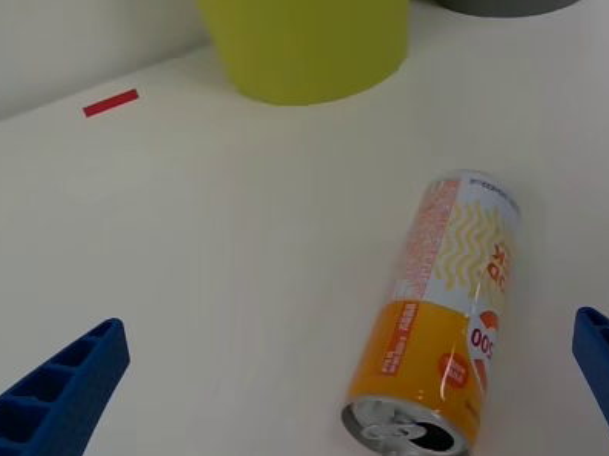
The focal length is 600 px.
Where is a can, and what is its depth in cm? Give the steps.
Location: (441, 318)
Opposite edges: (387, 301), (494, 336)
Apparent span = sqrt((494 - 387)**2 + (336 - 301)**2) = 113 px
True span ~ 4.6 cm
Depth = focal length * true span / apparent span = 600 * 4.6 / 113 = 24.4 cm
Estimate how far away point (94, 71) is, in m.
0.551
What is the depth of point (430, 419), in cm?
22.0
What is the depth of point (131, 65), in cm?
56.4
